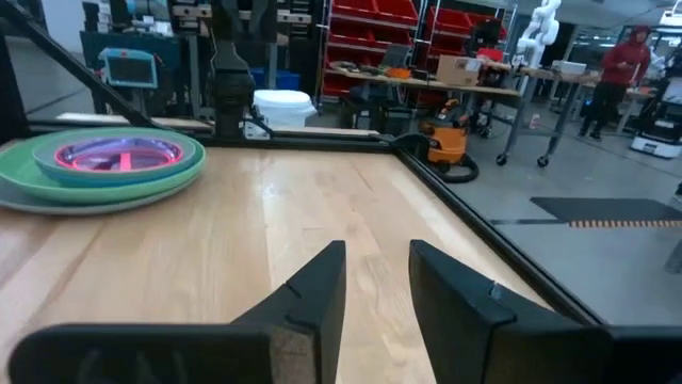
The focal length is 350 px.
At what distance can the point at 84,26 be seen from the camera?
2.361 m

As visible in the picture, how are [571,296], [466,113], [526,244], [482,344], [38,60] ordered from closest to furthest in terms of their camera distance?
[482,344] < [571,296] < [526,244] < [466,113] < [38,60]

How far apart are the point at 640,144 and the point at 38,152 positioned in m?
5.888

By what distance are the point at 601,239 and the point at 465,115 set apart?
1.558 meters

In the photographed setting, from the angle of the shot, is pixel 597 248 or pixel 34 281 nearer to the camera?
pixel 34 281

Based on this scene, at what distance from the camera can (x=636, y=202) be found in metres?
3.170

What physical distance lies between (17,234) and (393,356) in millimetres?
417

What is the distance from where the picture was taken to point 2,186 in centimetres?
41.8

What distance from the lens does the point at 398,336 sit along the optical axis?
316mm

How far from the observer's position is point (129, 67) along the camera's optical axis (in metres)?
2.351

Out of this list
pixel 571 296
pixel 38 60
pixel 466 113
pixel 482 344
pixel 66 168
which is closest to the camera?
pixel 482 344

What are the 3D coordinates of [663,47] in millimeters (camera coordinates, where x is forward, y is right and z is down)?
(4356, 4074, -1879)

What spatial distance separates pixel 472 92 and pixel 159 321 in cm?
357.5

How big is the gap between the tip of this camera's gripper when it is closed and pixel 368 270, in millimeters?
297

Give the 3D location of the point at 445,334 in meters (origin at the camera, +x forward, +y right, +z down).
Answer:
(0.078, 0.024, 0.031)

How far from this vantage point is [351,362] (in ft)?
0.936

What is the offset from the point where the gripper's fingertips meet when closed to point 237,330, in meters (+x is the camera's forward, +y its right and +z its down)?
(-0.074, -0.021, -0.005)

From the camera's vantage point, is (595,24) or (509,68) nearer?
(509,68)

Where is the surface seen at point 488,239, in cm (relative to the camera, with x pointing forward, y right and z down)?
(48.5, 20.6, 6.1)

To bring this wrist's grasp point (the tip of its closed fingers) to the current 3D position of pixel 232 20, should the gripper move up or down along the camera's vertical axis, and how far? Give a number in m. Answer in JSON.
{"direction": "up", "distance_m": 0.222}

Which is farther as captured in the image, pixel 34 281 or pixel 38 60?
pixel 38 60

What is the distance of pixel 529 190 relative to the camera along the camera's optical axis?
3123 mm

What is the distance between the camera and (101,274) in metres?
0.336

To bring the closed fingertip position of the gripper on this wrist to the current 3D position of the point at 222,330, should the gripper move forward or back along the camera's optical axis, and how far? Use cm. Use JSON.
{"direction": "back", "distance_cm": 7.4}

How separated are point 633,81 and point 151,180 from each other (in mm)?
5429

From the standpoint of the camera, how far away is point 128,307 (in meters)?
0.305

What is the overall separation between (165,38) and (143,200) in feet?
8.219
